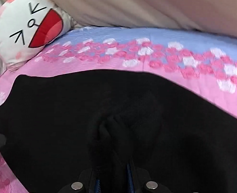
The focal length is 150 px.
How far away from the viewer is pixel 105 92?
0.793 ft

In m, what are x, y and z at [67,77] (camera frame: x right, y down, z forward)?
(-0.108, -0.042, 0.303)

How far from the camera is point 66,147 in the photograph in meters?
0.180

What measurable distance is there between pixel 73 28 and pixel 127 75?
1.643ft

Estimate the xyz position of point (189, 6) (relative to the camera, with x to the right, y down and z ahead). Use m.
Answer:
(0.160, -0.213, 0.262)

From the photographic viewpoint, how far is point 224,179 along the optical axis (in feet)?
0.339

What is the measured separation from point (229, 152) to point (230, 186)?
42 millimetres

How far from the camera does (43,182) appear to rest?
0.148 meters

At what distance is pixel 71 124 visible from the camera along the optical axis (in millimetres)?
207

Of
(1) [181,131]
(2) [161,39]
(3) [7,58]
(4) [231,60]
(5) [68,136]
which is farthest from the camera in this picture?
(3) [7,58]

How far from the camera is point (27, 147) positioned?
0.192m

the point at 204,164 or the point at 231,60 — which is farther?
the point at 231,60

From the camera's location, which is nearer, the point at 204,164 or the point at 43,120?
the point at 204,164

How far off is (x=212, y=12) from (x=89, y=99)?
0.331m

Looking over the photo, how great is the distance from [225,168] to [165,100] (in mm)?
122

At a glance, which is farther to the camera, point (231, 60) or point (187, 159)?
point (231, 60)

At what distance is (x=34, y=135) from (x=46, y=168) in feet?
0.237

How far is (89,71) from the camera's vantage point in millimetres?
296

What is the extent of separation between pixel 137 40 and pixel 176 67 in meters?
0.153

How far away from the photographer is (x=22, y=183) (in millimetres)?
151

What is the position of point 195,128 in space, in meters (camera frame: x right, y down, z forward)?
(0.093, 0.035, 0.157)

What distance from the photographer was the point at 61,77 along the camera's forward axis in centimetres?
31.4

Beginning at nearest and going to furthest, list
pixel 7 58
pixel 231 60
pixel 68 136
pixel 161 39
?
pixel 68 136, pixel 231 60, pixel 161 39, pixel 7 58
